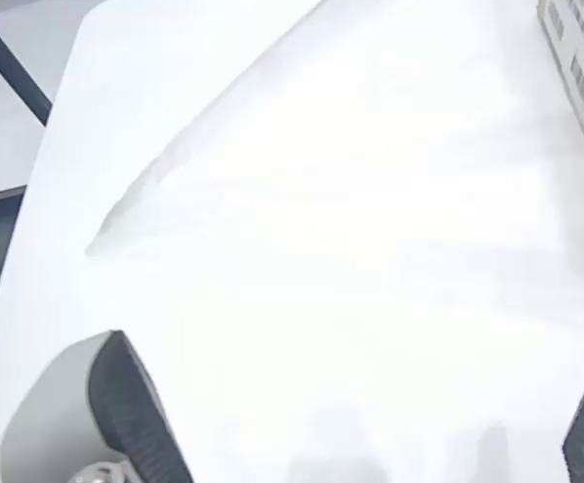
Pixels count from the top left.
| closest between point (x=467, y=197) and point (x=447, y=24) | point (x=467, y=197) |
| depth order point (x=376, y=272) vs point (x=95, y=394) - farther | point (x=376, y=272) |
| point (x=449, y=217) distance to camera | 24.4 cm |
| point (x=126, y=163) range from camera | 33.1 cm |
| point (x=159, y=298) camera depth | 26.0 cm |
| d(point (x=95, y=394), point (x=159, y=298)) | 17.4 cm |
